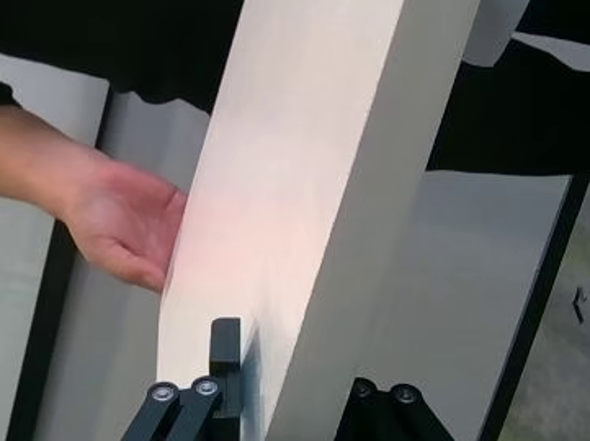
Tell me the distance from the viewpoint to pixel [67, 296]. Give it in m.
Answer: 1.27 m
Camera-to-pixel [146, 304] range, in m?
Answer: 1.31 m
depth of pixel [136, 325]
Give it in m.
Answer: 1.32 m
